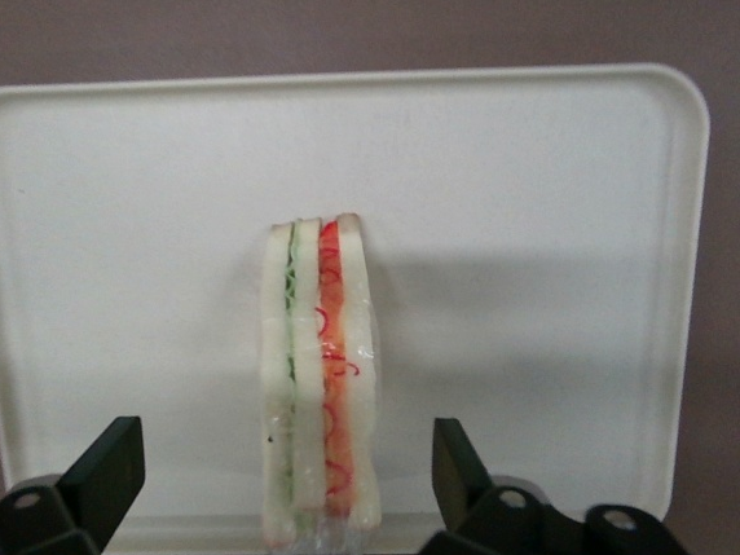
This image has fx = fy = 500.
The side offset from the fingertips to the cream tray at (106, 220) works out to eleven centimetres to the left.
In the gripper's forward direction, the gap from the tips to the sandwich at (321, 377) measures five centimetres.
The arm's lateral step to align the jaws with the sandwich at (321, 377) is one centimetre to the right.
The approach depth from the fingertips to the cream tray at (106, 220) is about eleven centimetres.
